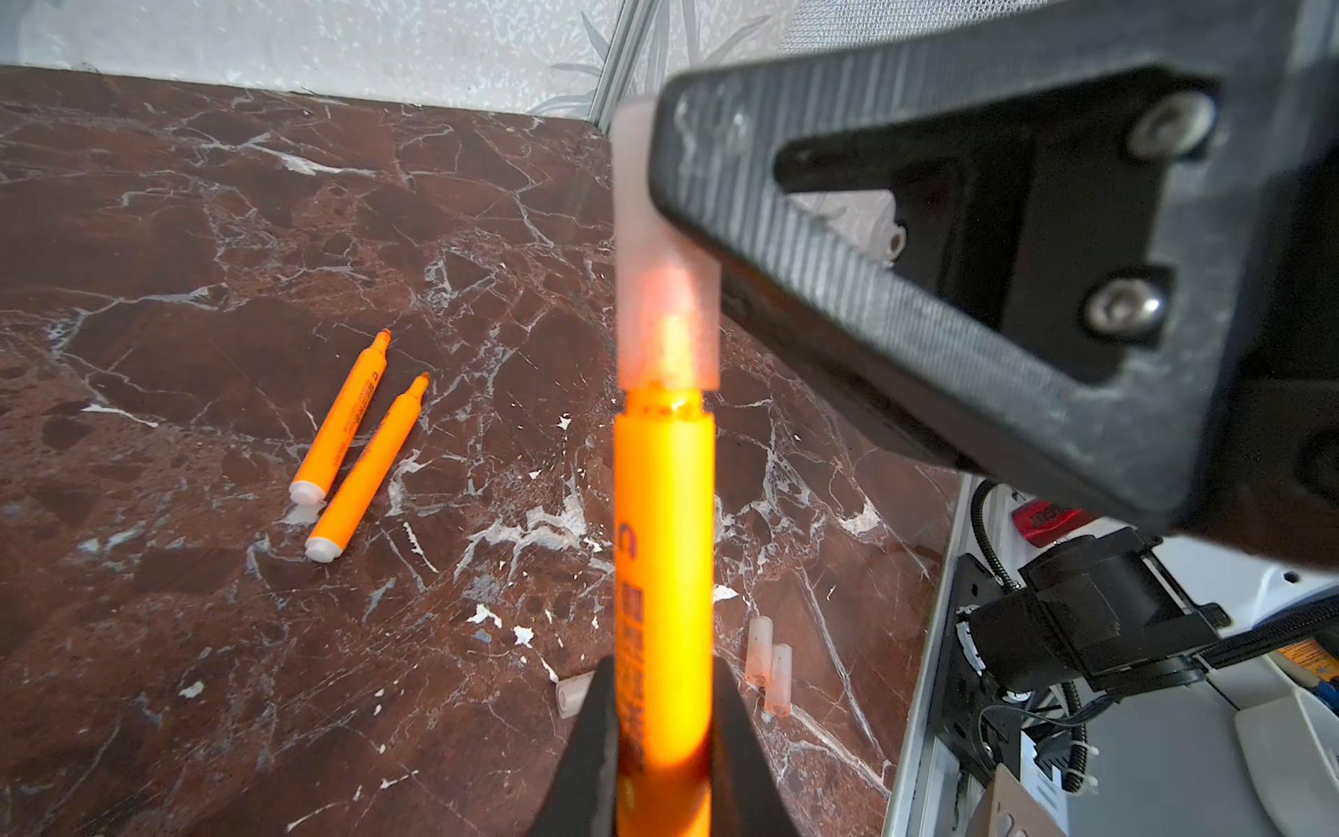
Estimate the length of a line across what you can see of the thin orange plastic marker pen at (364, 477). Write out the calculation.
Real size ≈ 12.0 cm
Endpoints: (315, 561), (426, 375)
Size in the image = √((426 − 315)² + (561 − 375)²) = 217 px
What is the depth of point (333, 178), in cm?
38.5
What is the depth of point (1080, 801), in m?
0.36
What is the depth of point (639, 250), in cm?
6.2
